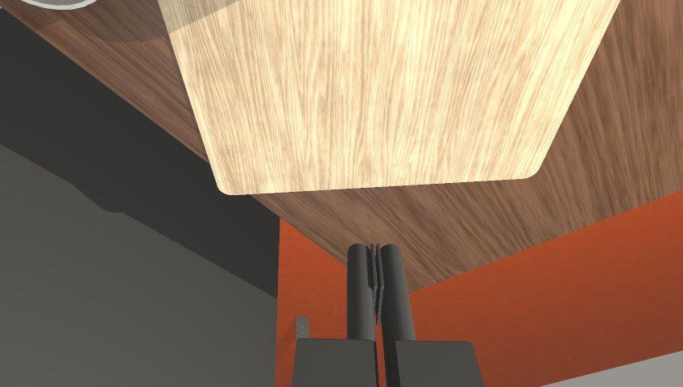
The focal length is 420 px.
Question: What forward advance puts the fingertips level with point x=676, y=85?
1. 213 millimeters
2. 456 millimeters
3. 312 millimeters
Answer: 3.

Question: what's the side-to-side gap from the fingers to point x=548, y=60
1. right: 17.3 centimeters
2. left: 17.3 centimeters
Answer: 1.

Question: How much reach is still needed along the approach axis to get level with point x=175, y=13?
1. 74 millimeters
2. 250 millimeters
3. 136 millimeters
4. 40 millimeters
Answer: 2.

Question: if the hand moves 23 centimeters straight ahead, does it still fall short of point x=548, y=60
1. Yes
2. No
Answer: 1.

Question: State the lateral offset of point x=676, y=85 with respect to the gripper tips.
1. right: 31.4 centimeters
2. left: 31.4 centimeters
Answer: 1.

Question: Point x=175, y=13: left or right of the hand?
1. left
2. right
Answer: 1.

